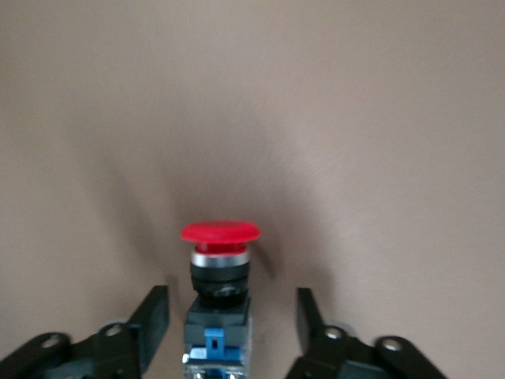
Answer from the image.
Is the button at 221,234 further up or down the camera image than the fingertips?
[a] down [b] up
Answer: b
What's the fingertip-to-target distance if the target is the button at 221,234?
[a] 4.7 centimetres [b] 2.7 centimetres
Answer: a
